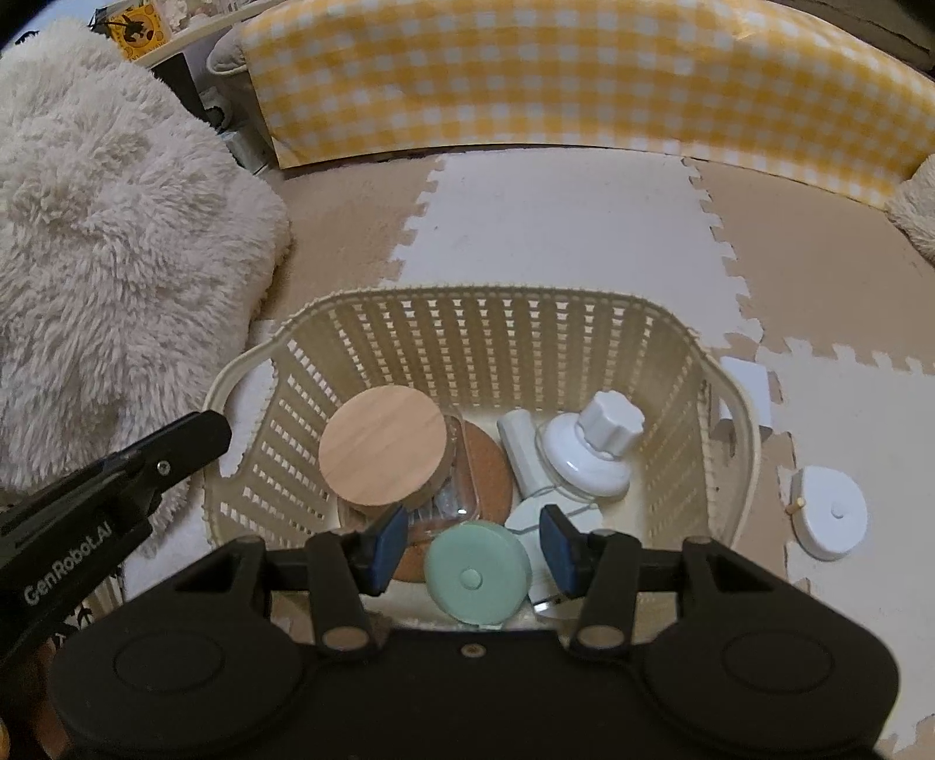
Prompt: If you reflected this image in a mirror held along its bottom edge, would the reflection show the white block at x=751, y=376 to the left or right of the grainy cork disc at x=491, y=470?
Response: Right

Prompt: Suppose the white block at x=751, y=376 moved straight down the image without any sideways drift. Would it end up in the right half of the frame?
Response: Yes

